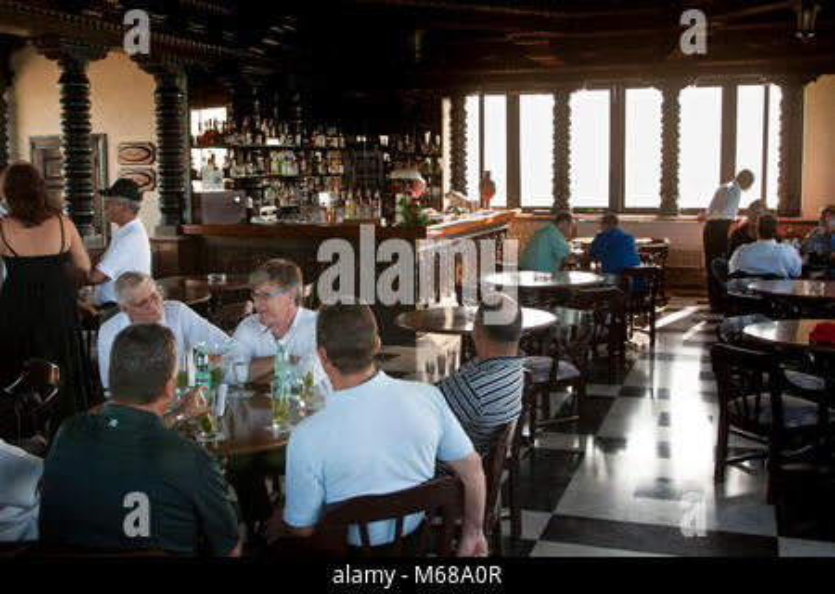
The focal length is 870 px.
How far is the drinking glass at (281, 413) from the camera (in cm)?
300.4
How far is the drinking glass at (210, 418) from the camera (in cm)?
285.4
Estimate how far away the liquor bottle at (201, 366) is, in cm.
317.8
